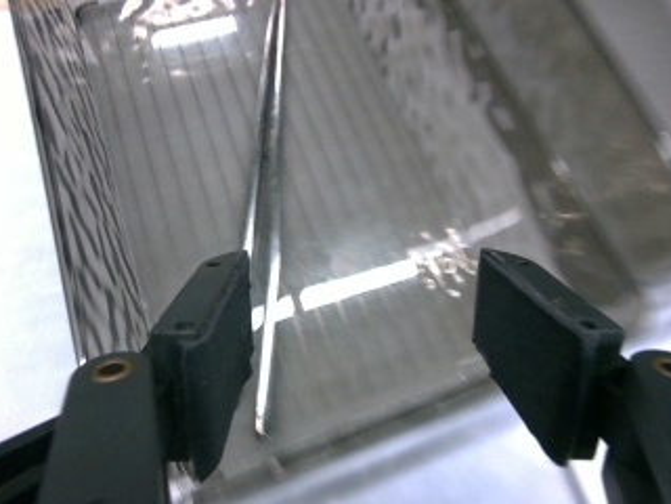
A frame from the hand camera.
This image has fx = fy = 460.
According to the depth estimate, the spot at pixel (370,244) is 21.4 centimetres from the camera.
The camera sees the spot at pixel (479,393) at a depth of 19.5 centimetres.
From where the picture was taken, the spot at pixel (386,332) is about 19.9 centimetres away.
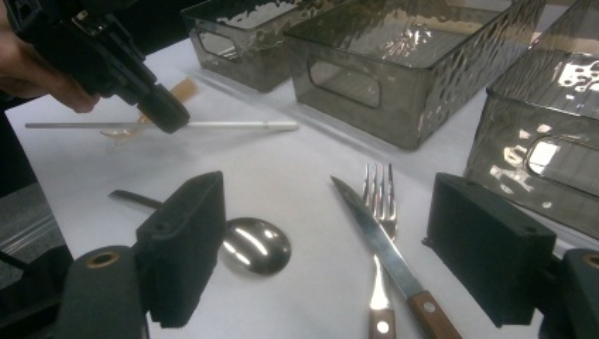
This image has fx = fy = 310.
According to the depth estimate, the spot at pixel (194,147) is 31.0 centimetres from the camera.
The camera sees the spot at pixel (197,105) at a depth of 37.0 centimetres.
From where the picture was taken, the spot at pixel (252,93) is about 37.3 centimetres away.
